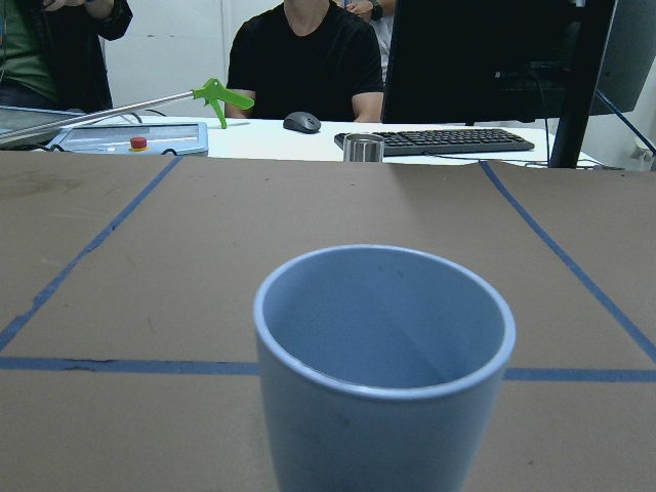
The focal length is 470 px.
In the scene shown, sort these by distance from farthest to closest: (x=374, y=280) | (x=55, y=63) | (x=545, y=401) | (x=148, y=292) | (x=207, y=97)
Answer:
1. (x=55, y=63)
2. (x=207, y=97)
3. (x=148, y=292)
4. (x=545, y=401)
5. (x=374, y=280)

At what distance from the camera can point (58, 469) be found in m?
0.208

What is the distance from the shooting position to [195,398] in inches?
9.84

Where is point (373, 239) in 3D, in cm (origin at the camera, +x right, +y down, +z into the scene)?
(4.0, -0.5, 42.9)

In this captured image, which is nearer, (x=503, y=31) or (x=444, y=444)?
(x=444, y=444)

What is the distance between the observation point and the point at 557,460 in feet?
0.729

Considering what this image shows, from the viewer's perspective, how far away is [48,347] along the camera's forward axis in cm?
28.1

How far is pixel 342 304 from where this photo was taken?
184 mm

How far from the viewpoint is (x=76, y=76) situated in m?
1.518

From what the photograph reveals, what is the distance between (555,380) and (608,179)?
43.1 centimetres

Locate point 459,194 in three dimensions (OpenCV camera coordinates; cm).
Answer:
(14.8, -5.7, 53.9)

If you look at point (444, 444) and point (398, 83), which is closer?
point (444, 444)

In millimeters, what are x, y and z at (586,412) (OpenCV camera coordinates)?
(136, 89, 250)

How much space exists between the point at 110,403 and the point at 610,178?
0.618 metres

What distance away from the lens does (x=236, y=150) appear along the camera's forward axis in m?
1.021

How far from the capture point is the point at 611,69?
78.8 cm

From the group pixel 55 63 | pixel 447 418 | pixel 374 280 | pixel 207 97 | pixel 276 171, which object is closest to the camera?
pixel 447 418

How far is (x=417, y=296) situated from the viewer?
17.8 centimetres

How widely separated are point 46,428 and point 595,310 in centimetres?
34.7

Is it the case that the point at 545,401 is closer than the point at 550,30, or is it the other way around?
the point at 545,401

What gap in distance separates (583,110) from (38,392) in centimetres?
72.7

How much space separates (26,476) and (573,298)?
0.350 metres

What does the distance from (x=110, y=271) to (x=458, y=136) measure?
3.045 ft
